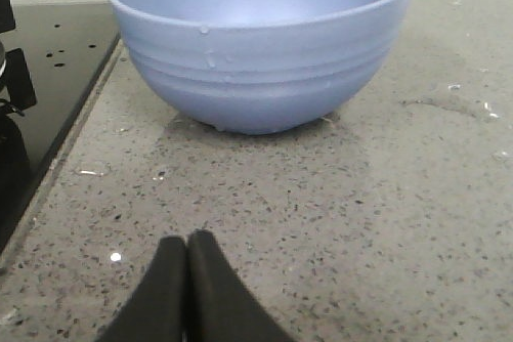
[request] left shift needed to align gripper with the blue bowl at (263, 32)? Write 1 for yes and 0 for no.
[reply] 0
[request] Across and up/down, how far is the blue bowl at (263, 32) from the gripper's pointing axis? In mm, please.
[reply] Right: 29mm / up: 41mm
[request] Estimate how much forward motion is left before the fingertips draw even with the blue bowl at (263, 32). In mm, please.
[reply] About 90mm
